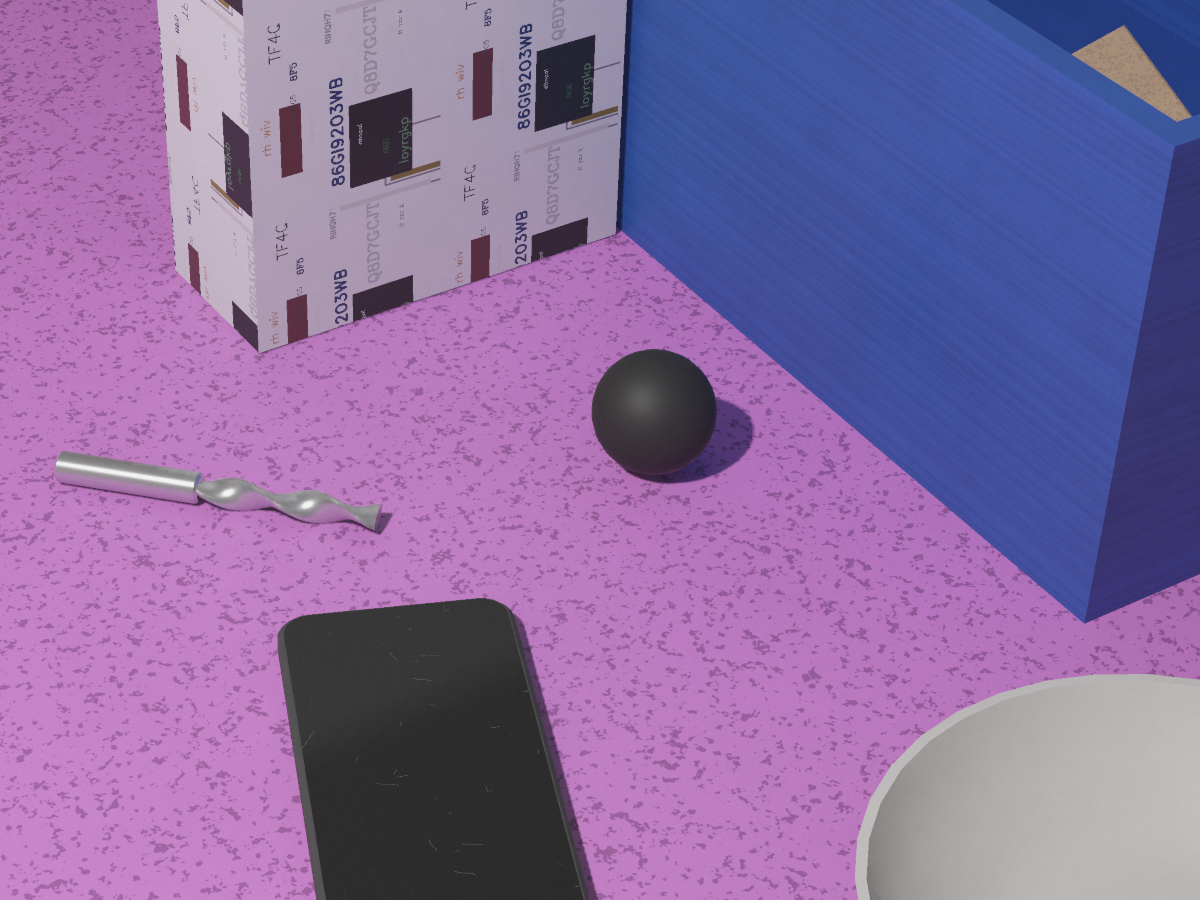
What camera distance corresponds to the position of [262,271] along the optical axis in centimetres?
91.4

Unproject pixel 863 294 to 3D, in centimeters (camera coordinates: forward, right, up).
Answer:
(88.1, 8.6, 5.1)

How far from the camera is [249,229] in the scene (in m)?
0.90

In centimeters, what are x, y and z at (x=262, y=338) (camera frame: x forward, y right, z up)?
(92.9, -11.7, 3.9)

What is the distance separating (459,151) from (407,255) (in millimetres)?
42

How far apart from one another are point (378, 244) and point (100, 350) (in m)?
0.10

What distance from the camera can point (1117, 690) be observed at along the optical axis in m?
0.76

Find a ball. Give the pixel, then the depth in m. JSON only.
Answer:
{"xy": [654, 411], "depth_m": 0.858}

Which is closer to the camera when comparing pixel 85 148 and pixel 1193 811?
pixel 1193 811

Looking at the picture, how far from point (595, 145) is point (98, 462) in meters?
0.23

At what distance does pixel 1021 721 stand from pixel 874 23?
22.5 centimetres

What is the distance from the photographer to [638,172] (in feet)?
3.22

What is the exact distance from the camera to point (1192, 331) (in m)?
0.78

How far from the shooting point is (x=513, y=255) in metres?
0.98

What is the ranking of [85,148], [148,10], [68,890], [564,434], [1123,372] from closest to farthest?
[68,890], [1123,372], [564,434], [85,148], [148,10]

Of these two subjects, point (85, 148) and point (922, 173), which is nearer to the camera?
point (922, 173)

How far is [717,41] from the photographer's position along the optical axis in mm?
910

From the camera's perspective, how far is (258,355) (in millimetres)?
932
